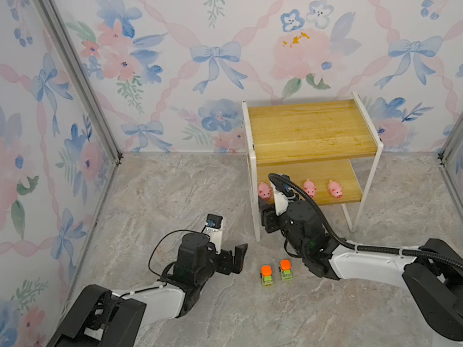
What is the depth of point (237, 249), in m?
0.836
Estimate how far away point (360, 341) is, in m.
0.837
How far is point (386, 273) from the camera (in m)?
0.571
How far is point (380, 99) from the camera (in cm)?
108.7
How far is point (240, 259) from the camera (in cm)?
83.5
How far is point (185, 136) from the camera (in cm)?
120.2
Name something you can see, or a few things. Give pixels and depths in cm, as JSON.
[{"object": "pink toy pig", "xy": [335, 189], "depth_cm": 89.4}, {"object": "white frame wooden shelf", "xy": [333, 147], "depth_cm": 78.2}]
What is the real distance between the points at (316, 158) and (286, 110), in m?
0.173
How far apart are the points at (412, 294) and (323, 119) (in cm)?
47.2
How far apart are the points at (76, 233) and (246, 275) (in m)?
0.528
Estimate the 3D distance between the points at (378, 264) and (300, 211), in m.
0.186
